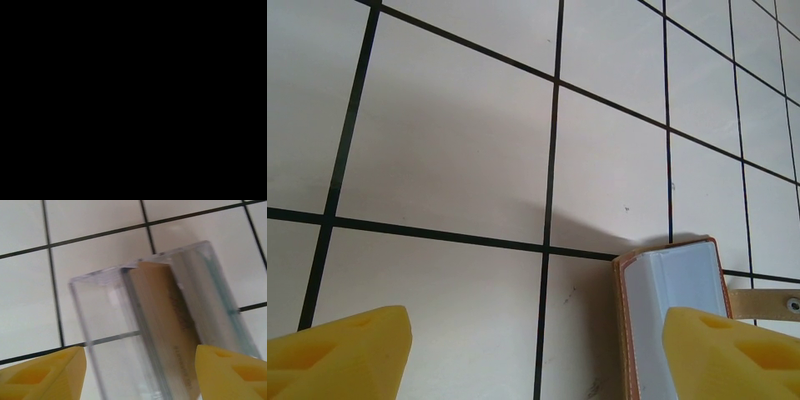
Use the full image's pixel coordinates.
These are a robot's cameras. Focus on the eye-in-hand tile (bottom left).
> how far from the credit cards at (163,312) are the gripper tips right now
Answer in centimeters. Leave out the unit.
3.2
